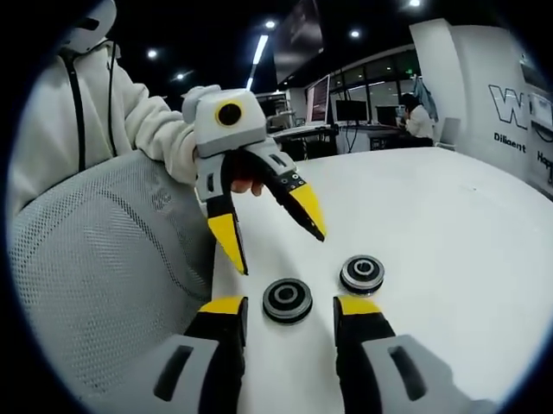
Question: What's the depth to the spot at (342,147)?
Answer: 217.1 cm

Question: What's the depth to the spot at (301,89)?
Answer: 433.4 cm

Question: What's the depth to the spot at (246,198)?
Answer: 40.3 cm

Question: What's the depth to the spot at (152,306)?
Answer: 12.4 cm

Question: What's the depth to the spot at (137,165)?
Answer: 20.0 cm

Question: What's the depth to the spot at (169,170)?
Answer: 24.3 cm

